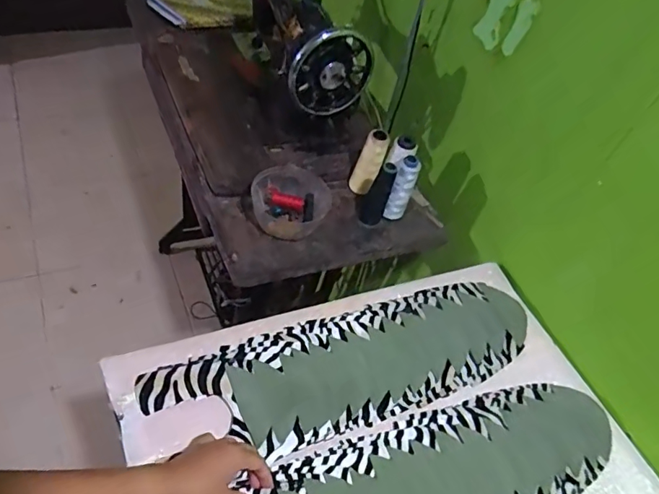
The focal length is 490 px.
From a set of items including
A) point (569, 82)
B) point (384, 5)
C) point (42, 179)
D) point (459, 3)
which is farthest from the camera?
point (42, 179)

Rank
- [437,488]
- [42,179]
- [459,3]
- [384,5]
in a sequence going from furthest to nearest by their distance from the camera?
[42,179] > [384,5] > [459,3] > [437,488]

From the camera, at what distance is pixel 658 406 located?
23.80 inches

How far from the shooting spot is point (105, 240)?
171.6 cm

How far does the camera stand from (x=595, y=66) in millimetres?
670

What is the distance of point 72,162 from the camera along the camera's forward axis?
172.7cm

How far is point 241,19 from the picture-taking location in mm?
1130

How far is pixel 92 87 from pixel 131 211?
501mm

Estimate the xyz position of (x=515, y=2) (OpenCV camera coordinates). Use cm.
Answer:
(25.6, -33.8, 74.2)

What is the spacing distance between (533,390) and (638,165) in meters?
0.311

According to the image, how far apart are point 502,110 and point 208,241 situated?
3.356ft

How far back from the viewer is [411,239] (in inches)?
32.12

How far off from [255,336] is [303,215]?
0.248 meters

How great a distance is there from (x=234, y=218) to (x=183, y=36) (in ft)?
1.681

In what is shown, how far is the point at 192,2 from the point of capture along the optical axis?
3.641ft

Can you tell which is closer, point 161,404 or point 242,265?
point 161,404

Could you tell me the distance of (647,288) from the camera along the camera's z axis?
2.052ft

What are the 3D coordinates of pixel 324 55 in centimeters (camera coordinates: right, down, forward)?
(-1.1, -28.5, 76.9)

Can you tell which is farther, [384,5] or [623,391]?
[384,5]

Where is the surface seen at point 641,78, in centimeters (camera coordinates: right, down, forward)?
(35.9, -19.2, 61.8)

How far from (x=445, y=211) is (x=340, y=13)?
0.541 meters

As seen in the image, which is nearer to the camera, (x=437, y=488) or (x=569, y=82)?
(x=437, y=488)

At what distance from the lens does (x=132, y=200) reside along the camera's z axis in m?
1.768
